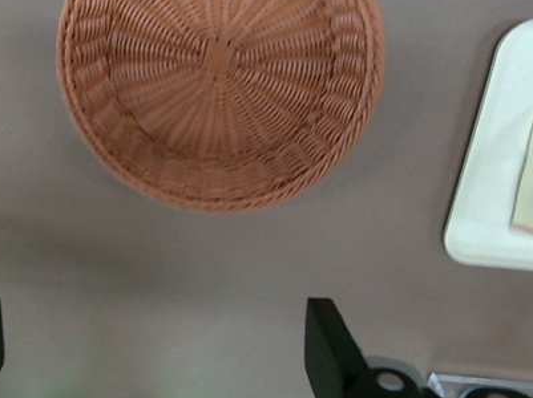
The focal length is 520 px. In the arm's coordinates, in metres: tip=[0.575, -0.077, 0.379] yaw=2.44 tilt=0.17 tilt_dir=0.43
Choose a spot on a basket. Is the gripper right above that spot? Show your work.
Basket: pixel (221, 48)
Where the gripper would land: (208, 77)
Offset right in the picture ≈ 0.012 m
Offset up in the picture ≈ 0.030 m
Picture right, in the arm's axes = (cos(yaw), sin(yaw)) = (cos(2.44), sin(2.44)) = (-0.764, 0.645)
Picture up, in the arm's axes = (-sin(yaw), cos(yaw)) = (-0.645, -0.764)
Move = offset right * picture right + offset up * picture up = 0.012 * (-0.764, 0.645) + 0.030 * (-0.645, -0.764) = (-0.029, -0.015) m
New position = tip + move = (0.575, -0.077) + (-0.029, -0.015) = (0.546, -0.092) m
Distance to move = sqrt((-0.029)^2 + (-0.015)^2) = 0.033 m
Lined up (within 0.02 m)? 0.033 >= 0.02, so no
